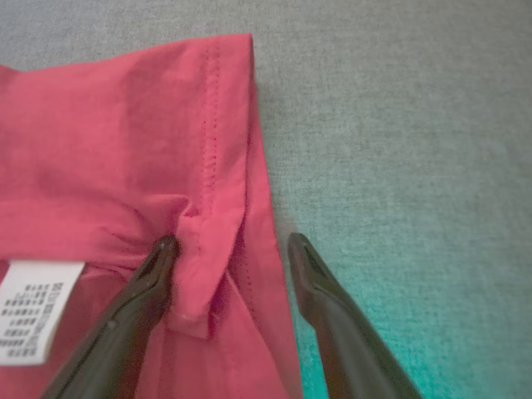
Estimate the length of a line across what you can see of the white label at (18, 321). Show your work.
Real size: about 3.1 cm
Endpoints: (1, 365), (43, 262)
Size in the image = sqrt((43 - 1)^2 + (365 - 262)^2) = 111 px
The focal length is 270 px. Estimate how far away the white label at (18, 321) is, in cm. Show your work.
Distance from the camera = focal length * real size / size in the image = 270 * 3.1 / 111 = 7.5 cm
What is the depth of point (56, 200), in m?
0.10
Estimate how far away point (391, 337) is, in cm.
8.6
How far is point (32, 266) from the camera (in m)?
0.09
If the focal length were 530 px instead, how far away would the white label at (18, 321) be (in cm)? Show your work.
Distance from the camera = focal length * real size / size in the image = 530 * 3.1 / 111 = 14.8 cm
